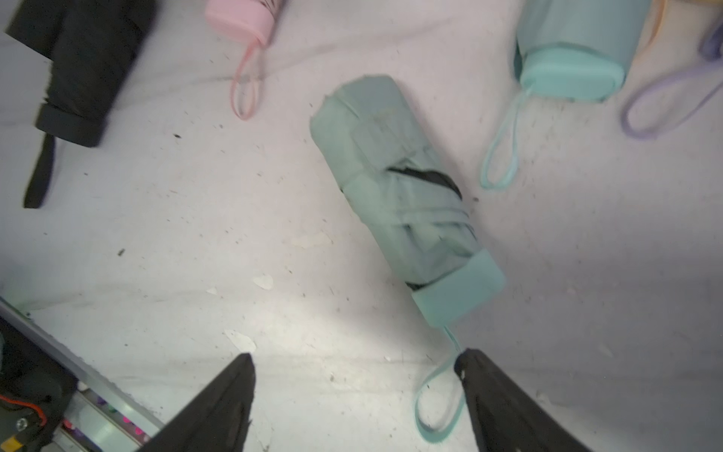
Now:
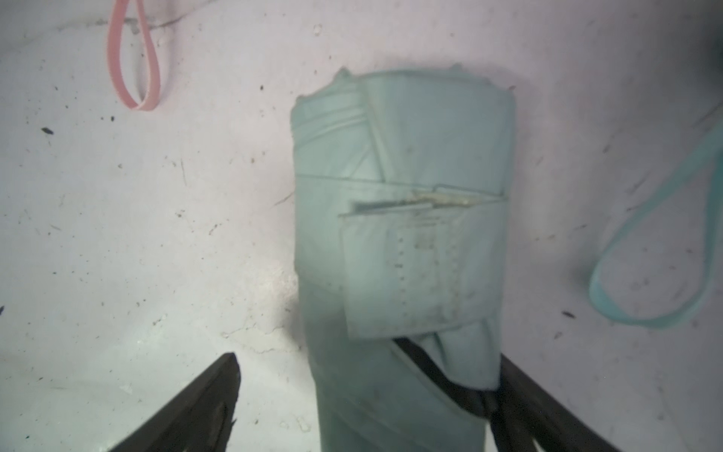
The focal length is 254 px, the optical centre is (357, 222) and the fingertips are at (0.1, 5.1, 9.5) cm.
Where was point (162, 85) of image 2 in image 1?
[255, 106]
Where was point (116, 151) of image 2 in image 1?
[222, 143]
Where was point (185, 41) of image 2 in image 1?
[269, 86]
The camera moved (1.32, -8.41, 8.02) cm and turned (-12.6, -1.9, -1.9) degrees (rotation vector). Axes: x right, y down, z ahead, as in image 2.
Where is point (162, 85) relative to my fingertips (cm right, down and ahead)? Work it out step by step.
In image 1: (255, 106)
Lens distortion: small
With the camera's turn undone = (255, 106) rotated by (12.6, 1.9, 1.9) degrees = (256, 28)
Shift in x = 256 - 162 = 94 px
Pixels from centre = 256 - 357 = -101 px
Depth = (focal length * move right - pixels from centre * move ahead) / shift = (254 * 1.32 - (-101) * 8.02) / 94 = (335.28 - (-810.02)) / 94 = 1145.3 / 94 = 12.2 cm
Right of the camera ≈ -9.4 cm
Down from the camera ≈ -6.2 cm
From the fingertips = (right, down, depth) - fingertips = (-9.4, -6.2, 12.2) - (0.1, 5.1, 9.5) = (-9.5, -11.3, 2.7) cm
Between the fingers? no
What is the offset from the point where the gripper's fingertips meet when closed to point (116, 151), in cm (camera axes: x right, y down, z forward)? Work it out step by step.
In image 1: (222, 143)
Lens distortion: small
With the camera's turn undone = (222, 143) rotated by (12.6, 1.9, 1.9) degrees = (223, 73)
Shift in x = 223 - 116 = 107 px
Pixels from centre = 223 - 357 = -134 px
Depth = (focal length * move right - pixels from centre * move ahead) / shift = (254 * 1.32 - (-134) * 8.02) / 107 = (335.28 - (-1074.68)) / 107 = 1409.96 / 107 = 13.2 cm
Right of the camera ≈ -12.6 cm
Down from the camera ≈ -3.4 cm
From the fingertips = (right, down, depth) - fingertips = (-12.6, -3.4, 13.2) - (0.1, 5.1, 9.5) = (-12.7, -8.5, 3.7) cm
Between the fingers? no
